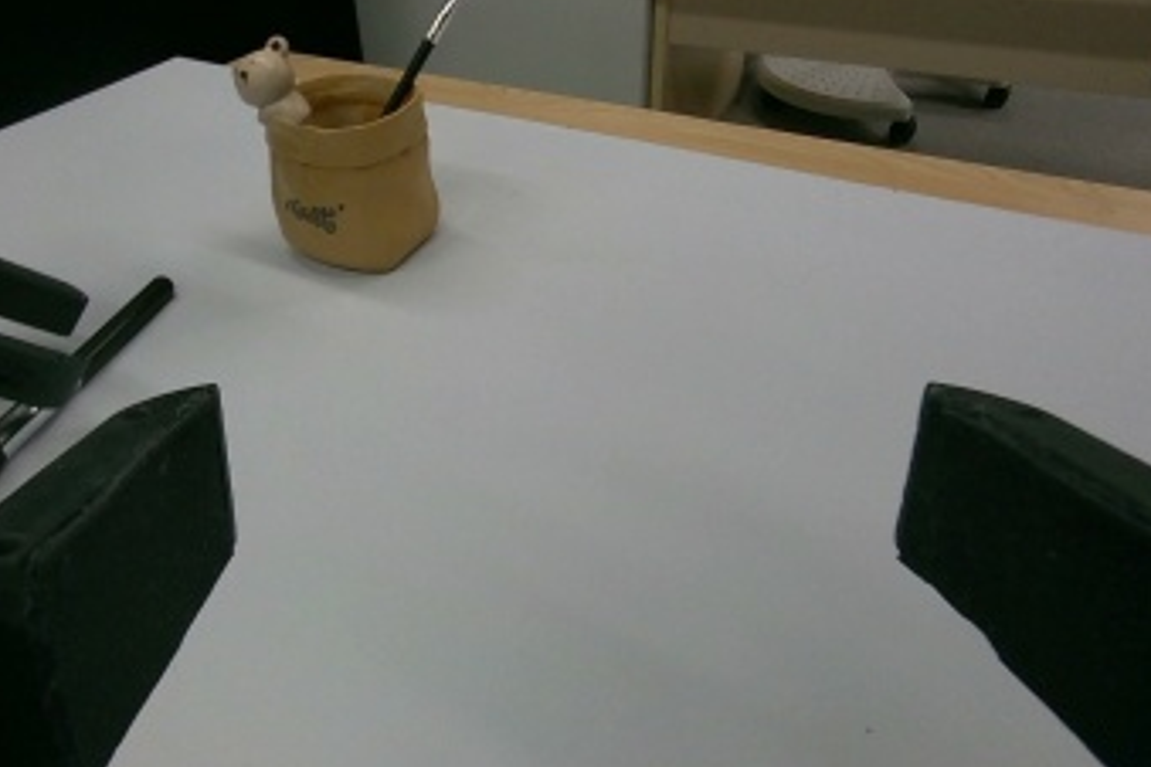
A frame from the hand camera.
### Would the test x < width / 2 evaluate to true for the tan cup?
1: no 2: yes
2

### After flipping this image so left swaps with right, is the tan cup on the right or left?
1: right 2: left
1

